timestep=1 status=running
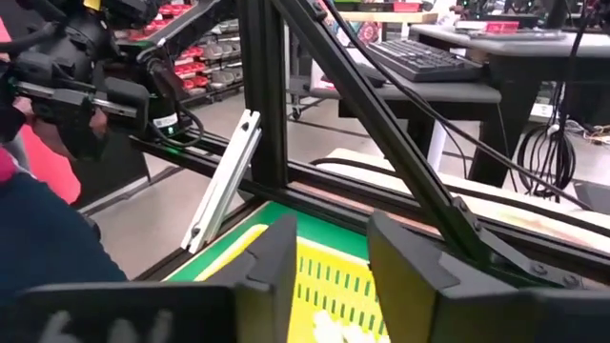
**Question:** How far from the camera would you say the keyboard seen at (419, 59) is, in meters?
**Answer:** 0.617 m

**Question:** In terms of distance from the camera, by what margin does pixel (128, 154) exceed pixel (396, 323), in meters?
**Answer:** 1.739 m

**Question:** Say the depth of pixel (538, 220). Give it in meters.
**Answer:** 0.303 m

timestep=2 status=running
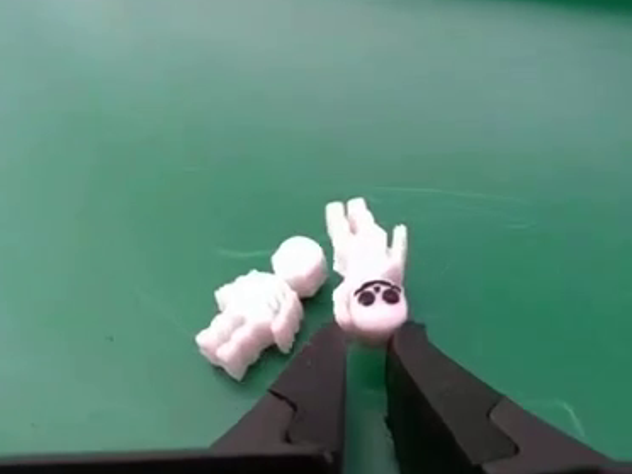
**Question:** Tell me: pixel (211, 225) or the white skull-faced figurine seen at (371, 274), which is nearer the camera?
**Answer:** The white skull-faced figurine seen at (371, 274)

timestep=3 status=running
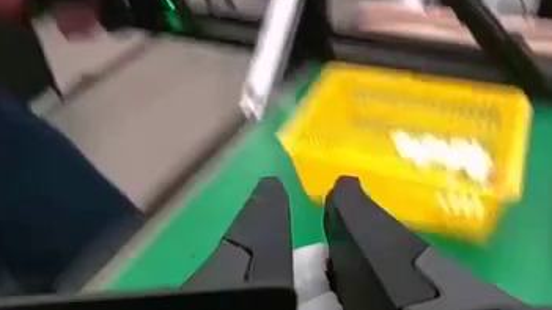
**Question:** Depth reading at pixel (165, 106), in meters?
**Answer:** 2.002 m

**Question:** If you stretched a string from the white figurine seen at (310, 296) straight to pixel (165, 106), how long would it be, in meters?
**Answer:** 1.964 m

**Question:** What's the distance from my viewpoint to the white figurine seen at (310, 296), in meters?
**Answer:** 0.101 m

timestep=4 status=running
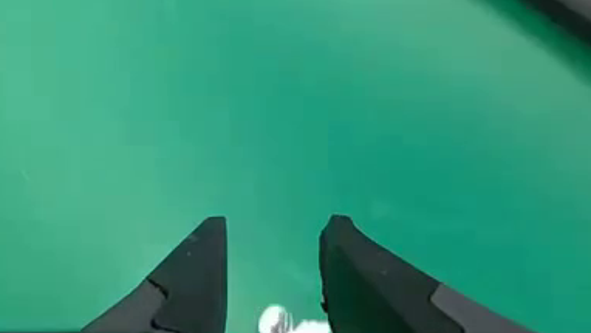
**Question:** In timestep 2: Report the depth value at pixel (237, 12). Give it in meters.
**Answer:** 0.220 m

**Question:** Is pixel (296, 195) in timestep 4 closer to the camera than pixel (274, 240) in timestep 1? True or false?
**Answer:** False

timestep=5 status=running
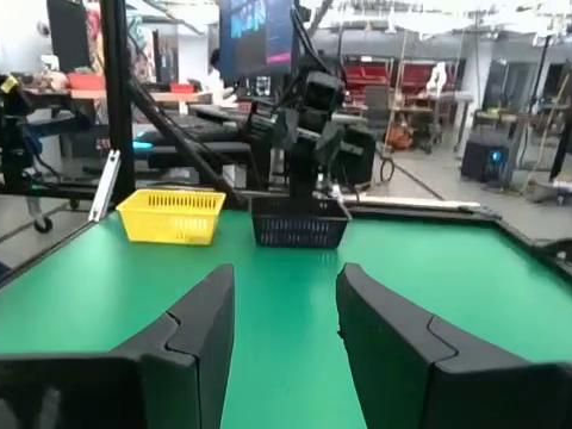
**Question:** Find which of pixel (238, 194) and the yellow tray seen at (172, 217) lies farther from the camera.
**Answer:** Pixel (238, 194)

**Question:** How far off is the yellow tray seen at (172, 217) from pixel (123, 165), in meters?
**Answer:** 0.186 m

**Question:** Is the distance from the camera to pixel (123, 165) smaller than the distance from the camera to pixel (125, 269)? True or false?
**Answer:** False

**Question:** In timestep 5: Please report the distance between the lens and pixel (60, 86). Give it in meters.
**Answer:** 2.727 m

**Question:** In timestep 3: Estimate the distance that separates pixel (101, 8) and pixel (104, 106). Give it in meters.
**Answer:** 1.637 m

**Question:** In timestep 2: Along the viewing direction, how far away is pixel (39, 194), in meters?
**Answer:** 0.161 m

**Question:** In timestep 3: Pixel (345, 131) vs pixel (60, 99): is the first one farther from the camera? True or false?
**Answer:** False

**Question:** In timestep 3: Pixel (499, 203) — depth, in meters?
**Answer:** 0.325 m

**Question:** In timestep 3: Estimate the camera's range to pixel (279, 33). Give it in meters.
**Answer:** 0.477 m

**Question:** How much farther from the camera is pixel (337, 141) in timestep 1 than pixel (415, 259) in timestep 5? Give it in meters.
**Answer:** 1.420 m

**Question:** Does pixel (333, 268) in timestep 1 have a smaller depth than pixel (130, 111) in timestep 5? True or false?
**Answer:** True

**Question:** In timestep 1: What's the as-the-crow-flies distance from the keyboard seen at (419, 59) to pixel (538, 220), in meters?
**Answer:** 0.417 m

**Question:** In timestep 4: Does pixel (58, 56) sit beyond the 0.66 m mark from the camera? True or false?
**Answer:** False

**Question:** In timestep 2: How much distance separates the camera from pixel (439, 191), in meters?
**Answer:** 0.139 m

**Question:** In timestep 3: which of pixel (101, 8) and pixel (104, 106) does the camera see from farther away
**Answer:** Pixel (104, 106)

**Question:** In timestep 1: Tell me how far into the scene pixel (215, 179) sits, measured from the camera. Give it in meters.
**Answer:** 0.298 m

